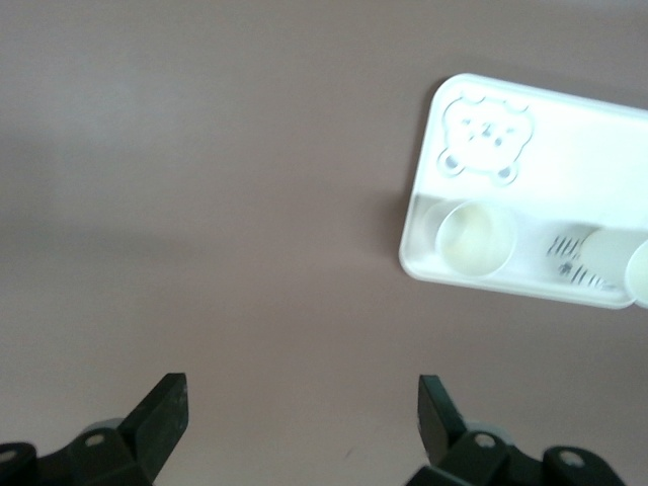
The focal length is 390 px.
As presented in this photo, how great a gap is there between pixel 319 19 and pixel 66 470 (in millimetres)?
410

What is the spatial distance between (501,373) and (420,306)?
144 millimetres

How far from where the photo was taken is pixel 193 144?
41.0cm

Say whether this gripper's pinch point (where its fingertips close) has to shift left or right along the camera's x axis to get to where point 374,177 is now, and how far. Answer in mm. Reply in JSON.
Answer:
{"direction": "right", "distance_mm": 61}

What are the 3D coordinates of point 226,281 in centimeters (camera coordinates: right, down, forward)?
(-11.4, 3.9, 44.5)

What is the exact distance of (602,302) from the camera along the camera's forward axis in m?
0.473

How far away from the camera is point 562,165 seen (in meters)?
0.435

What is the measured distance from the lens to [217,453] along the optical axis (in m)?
0.494

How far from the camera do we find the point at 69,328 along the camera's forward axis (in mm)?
446

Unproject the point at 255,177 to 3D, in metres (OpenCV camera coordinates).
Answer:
(-0.077, -0.075, 0.421)

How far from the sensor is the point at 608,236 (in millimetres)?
431

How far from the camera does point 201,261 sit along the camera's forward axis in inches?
17.25

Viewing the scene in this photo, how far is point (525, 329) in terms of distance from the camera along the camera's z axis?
481mm

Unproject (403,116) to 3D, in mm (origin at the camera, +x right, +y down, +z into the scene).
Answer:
(81, -138, 415)

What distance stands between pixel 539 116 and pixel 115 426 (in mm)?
465

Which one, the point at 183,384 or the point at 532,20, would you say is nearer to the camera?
the point at 183,384

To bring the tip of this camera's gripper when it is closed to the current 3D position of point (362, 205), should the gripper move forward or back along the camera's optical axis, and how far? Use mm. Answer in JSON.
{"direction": "forward", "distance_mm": 270}

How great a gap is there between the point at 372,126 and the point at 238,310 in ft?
0.833

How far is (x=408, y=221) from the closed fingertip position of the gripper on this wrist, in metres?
0.298

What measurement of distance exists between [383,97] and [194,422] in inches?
17.36

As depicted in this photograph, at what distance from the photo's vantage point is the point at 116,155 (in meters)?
0.407

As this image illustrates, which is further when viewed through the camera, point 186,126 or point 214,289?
point 214,289

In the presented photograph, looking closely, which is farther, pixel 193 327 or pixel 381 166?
pixel 193 327

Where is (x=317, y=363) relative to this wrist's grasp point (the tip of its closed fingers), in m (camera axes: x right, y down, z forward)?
(-0.002, 0.079, 0.310)

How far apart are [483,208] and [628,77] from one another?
20.6cm
